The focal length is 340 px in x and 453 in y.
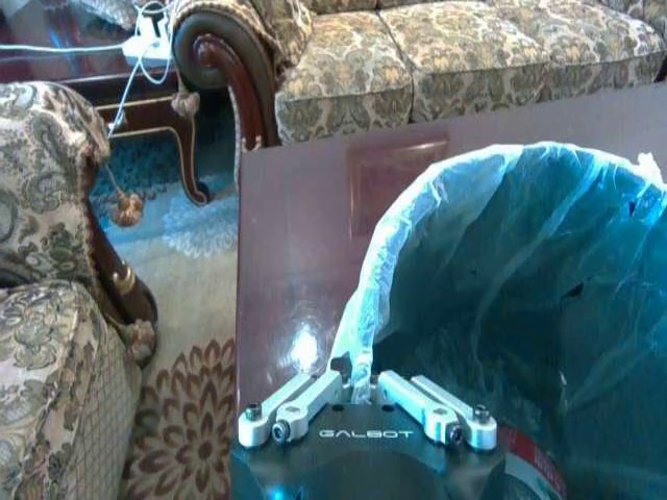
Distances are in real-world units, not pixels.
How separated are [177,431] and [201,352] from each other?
0.204m

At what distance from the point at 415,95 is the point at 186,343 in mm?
1077

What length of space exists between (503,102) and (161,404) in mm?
1478

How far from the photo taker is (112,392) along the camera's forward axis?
33.59 inches

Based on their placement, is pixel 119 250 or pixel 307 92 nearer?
pixel 307 92

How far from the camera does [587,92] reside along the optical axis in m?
1.372

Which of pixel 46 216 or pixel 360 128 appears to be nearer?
pixel 46 216

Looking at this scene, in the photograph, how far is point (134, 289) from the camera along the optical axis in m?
1.039

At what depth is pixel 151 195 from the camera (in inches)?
62.88

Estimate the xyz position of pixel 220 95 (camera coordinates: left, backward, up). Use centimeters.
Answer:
(46.1, -131.1, 45.7)

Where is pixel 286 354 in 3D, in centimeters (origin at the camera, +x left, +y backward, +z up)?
(8.7, -55.3, -12.5)

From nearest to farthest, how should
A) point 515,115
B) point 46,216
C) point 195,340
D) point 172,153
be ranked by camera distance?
point 46,216 → point 515,115 → point 195,340 → point 172,153

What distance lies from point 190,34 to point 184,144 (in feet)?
1.267

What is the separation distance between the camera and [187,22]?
109.0cm

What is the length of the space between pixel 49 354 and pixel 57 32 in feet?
4.280

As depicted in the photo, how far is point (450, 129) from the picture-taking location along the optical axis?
36.53 inches

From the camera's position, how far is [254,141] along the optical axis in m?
1.311

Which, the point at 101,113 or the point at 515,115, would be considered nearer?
the point at 515,115

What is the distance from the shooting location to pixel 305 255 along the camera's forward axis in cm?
67.9

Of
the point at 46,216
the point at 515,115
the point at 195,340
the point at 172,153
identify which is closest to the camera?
the point at 46,216

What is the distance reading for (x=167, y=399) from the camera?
3.488 ft

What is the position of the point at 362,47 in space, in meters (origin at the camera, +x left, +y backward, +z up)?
(-0.092, -1.352, 0.614)

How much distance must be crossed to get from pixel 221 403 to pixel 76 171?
0.618 m
